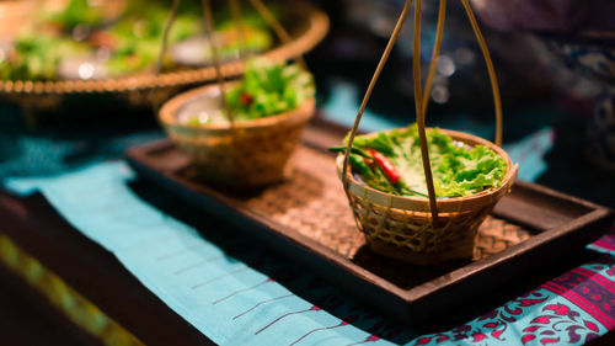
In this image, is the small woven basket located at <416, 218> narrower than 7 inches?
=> yes
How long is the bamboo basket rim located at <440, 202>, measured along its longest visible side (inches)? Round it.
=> approx. 4 inches
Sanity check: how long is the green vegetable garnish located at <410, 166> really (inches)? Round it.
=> approx. 4 inches
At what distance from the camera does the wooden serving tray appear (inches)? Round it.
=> approx. 23 inches
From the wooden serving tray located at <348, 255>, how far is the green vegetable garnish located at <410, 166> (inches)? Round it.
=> approx. 3 inches
